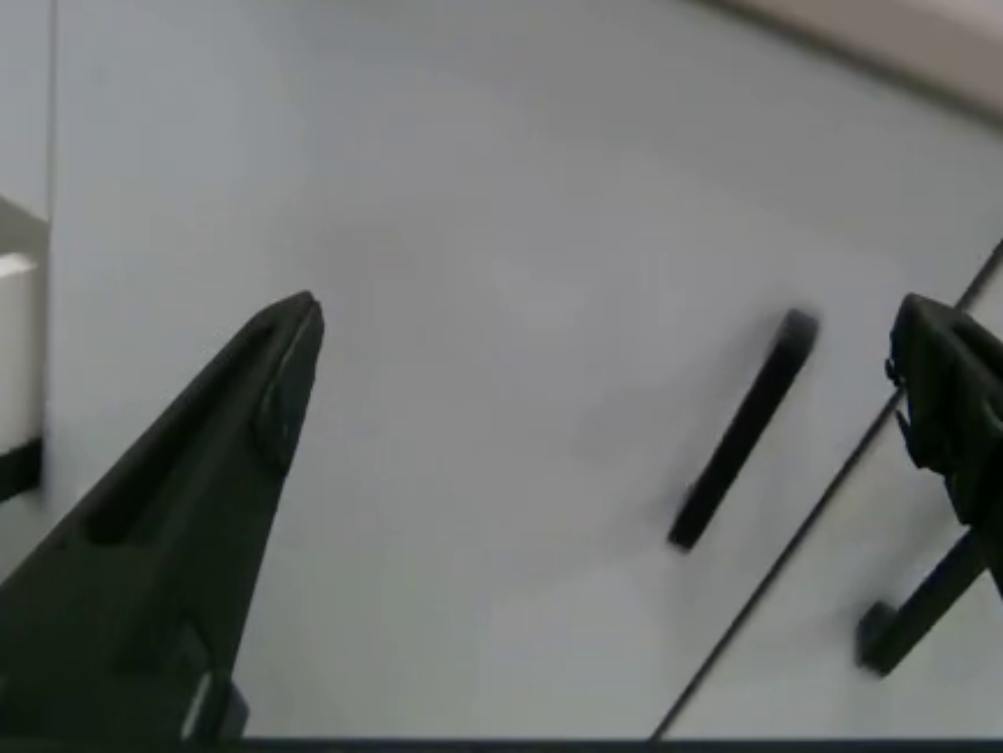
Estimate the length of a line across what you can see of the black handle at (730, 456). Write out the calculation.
Real span ≈ 10.1 cm
Endpoints: (680, 547), (810, 312)
Apparent span = √((810 - 680)² + (547 - 312)²) = 269 px
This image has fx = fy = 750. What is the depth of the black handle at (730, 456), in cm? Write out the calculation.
Depth = focal length · real span / apparent span = 750 · 10.1 / 269 = 28.2 cm
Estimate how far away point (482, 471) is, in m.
0.34
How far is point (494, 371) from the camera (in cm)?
31.6
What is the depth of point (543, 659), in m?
0.37
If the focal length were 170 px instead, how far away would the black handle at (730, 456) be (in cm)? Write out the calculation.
Depth = focal length · real span / apparent span = 170 · 10.1 / 269 = 6.4 cm
